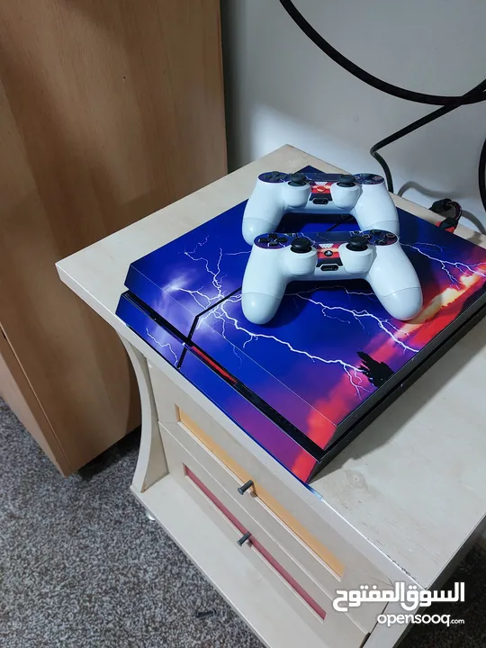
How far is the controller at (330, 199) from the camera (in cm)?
51.1
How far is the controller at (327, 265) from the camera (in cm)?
43.1
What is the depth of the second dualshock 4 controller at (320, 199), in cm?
51.1
